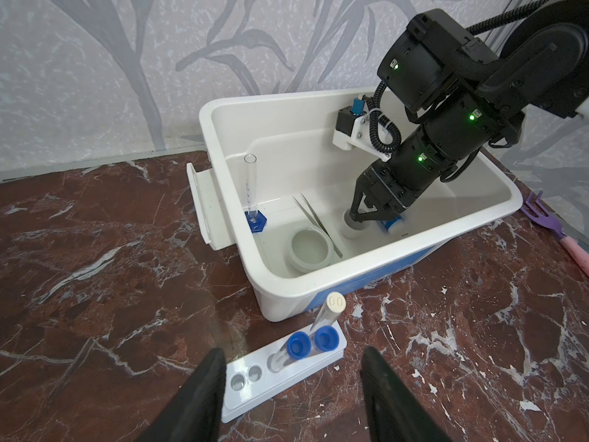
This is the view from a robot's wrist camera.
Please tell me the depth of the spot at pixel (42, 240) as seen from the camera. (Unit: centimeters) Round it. 34
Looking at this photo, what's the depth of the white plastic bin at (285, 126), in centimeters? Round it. 35
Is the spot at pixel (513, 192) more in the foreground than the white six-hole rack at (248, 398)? no
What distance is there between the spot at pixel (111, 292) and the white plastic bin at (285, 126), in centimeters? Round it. 31
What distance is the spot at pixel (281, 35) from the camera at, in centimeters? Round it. 44
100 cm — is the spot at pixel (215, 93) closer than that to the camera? yes
